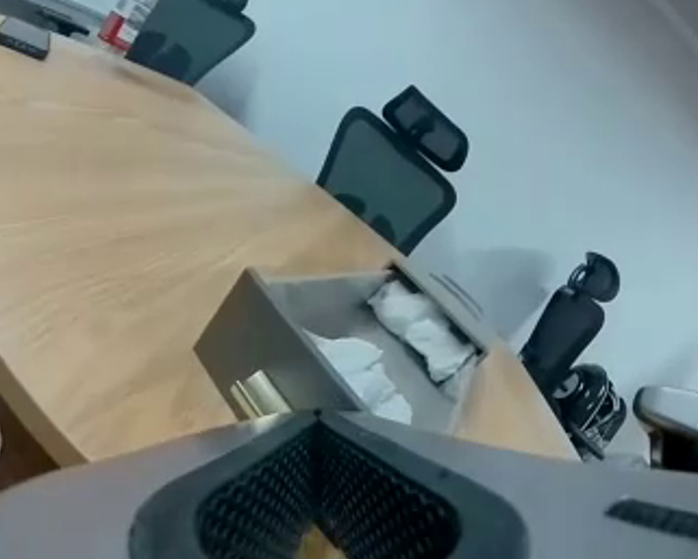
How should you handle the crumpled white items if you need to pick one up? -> Pinch one gently from above and lift it slowly, since it looks soft and could tear or slip.
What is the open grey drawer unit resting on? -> It is resting on the light wooden table.
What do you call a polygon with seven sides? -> A heptagon
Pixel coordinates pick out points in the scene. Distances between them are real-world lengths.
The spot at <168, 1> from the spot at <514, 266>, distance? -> 199.9 cm.
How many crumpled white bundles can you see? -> There are two crumpled white bundles.
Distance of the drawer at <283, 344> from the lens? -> 12.8 cm.
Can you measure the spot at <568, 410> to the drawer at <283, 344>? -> 154.2 cm.
